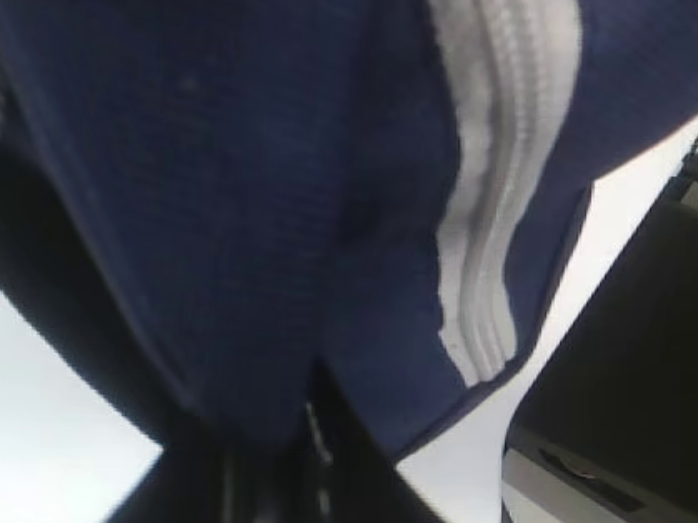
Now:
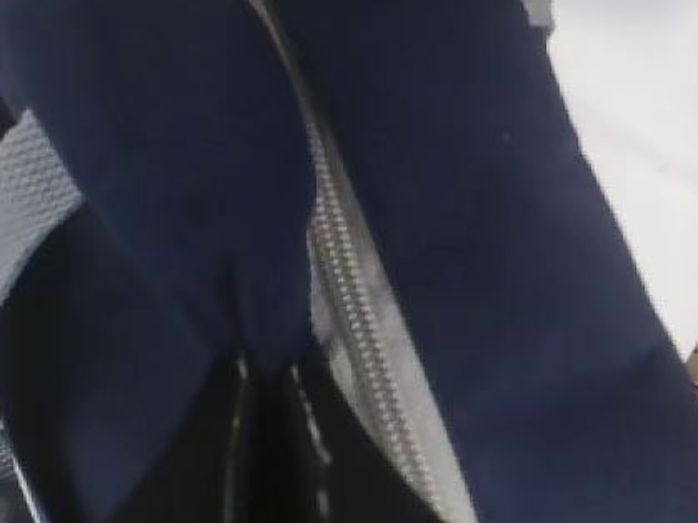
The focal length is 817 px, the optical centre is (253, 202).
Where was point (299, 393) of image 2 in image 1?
on the gripper
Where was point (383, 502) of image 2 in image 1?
on the gripper
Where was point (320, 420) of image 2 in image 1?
on the gripper
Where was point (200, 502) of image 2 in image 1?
on the gripper
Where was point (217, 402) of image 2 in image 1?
on the gripper
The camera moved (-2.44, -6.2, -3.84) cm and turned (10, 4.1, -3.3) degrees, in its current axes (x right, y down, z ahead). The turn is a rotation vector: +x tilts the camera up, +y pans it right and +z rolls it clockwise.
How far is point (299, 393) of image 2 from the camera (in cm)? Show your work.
Match in image 1: it moves with the camera, so can't triangulate
Depth ~ 10.3 cm
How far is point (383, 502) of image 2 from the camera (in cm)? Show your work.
Match in image 1: it moves with the camera, so can't triangulate
Depth ~ 8.0 cm
